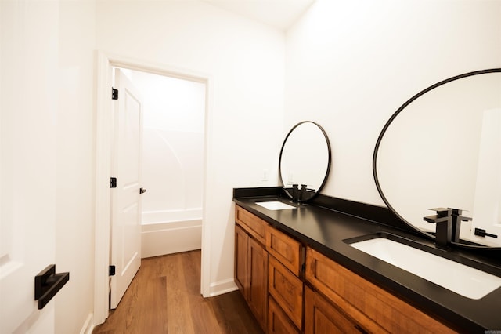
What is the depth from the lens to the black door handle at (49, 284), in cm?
50.3
